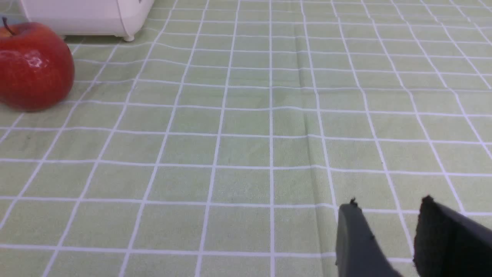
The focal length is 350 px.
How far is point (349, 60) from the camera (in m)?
0.413
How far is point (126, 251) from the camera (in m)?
0.231
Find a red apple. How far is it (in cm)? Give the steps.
Location: (34, 65)
Opposite edges: (37, 22), (37, 110)
Size in the image = 110 - 22 = 88 px
Physical size: about 7.9 cm
Distance = focal length * physical size / size in the image = 350 * 7.9 / 88 = 31.4 cm
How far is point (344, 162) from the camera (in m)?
0.291
